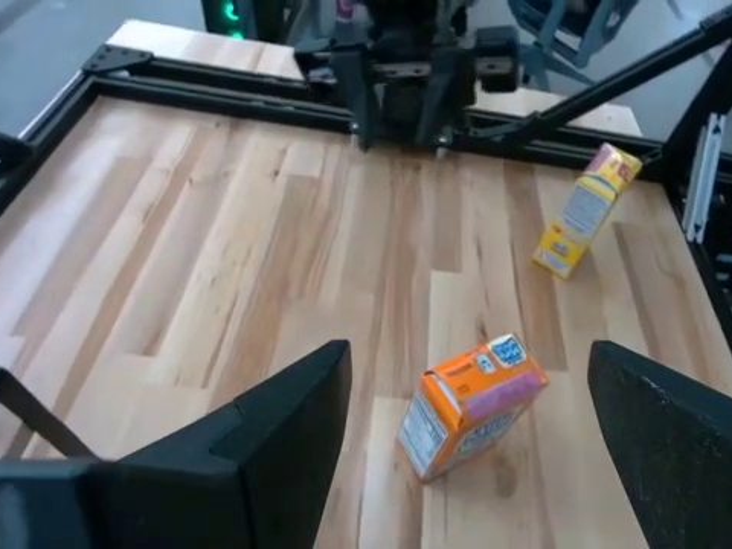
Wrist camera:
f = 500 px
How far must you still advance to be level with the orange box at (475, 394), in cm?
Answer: Approximately 15.3 cm
